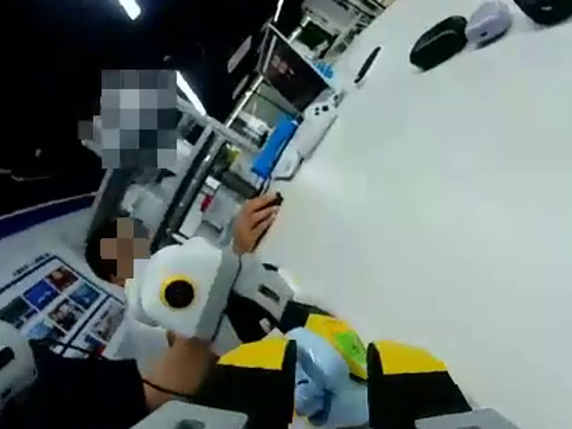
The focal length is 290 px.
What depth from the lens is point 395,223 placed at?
201 mm

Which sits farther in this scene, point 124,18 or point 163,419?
point 124,18

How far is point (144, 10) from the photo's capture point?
2.19 m

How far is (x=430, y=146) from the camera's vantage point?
8.11 inches

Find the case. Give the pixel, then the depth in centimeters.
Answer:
(320, 380), 11.9 centimeters

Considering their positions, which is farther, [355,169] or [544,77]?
[355,169]

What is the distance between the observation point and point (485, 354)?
88mm

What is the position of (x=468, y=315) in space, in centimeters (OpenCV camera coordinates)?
(7.9, 4.7, 10.7)

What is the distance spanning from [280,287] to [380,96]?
325mm

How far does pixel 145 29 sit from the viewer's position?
2482mm

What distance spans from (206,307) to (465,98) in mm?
250

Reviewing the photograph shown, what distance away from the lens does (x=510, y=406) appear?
0.213 feet

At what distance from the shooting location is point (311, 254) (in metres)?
0.32

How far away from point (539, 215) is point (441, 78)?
20.7 cm

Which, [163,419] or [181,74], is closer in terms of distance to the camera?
[163,419]

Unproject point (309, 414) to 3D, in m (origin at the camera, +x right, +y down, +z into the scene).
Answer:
(0.007, 0.095, 0.117)

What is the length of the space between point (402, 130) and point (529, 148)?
165 millimetres

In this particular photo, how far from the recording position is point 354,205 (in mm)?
286
